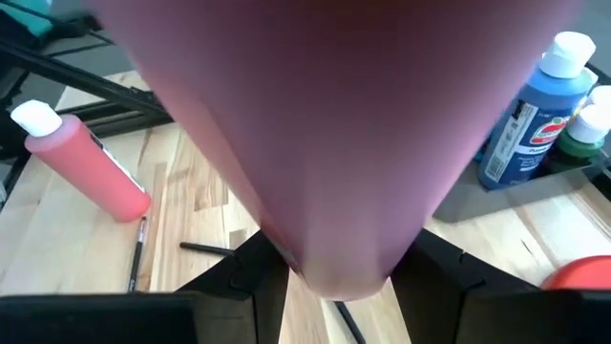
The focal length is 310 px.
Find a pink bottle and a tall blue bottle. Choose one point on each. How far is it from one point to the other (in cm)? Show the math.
Pink bottle: pixel (62, 142), depth ≈ 28.2 cm
Tall blue bottle: pixel (541, 108), depth ≈ 25.2 cm
Difference in the image plane ≈ 41.9 cm
Depth difference = 28.2 − 25.2 = 3.0 cm
Straight-line distance = √(difference in the image plane² + depth difference²) = √(41.9² + 3.0²) = 42.0 cm
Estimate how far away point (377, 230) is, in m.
0.064
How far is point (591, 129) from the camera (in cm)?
27.1
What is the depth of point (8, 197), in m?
0.434
